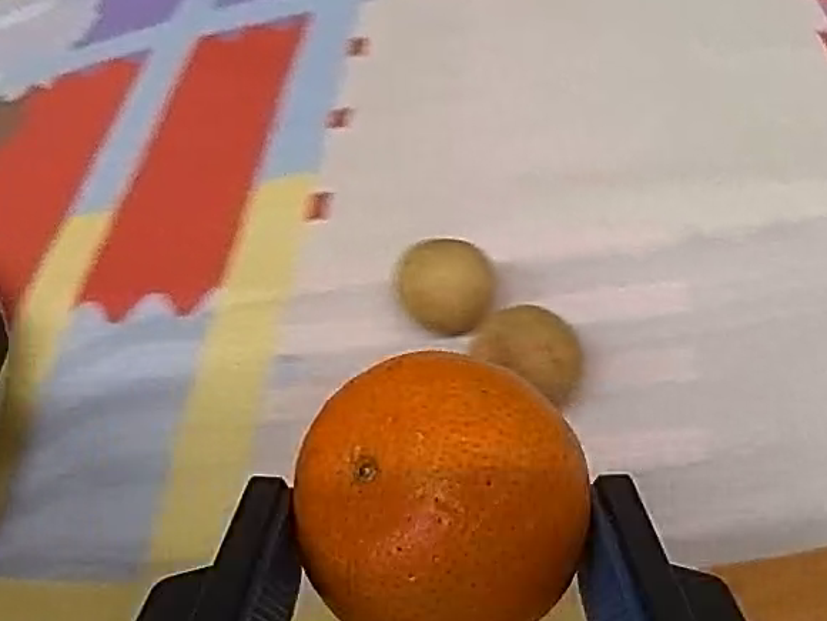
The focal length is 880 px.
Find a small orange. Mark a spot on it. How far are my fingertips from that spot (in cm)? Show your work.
Where the fingertips would meet: at (446, 507), depth ≈ 12.9 cm
Small orange: at (437, 488), depth ≈ 9.9 cm
Ahead = object depth - fingertip depth = 9.9 - 12.9 = -3.0 cm
Right of the fingertips ≈ -0.1 cm
Down from the fingertips ≈ -1.1 cm
Distance = √(ahead² + right² + down²) = √((-3.0)² + (-0.1)² + (-1.1)²) = 3.2 cm
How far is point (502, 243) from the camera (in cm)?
26.4
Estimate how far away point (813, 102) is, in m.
0.274
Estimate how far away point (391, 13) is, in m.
0.378
